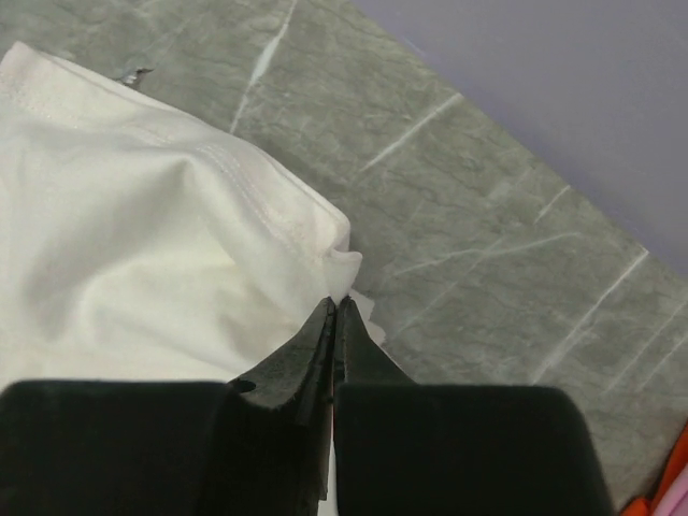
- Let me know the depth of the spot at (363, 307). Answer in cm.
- 20.3 cm
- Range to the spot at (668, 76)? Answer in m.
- 0.243 m
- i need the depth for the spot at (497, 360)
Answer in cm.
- 22.6 cm
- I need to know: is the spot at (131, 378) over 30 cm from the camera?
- No
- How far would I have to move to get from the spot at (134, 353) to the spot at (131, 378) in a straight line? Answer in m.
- 0.012 m
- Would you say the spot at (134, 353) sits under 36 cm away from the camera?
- Yes
